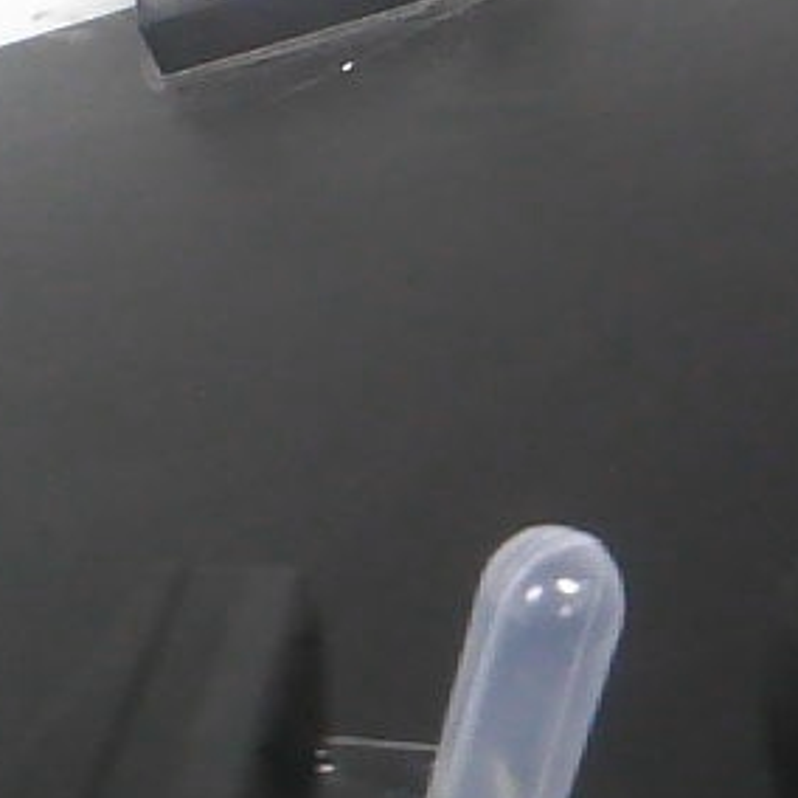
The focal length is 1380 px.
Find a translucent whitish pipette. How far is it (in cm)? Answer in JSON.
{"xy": [546, 625], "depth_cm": 10.9}
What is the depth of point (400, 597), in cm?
30.0
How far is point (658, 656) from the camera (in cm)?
26.8
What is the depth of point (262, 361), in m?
0.386
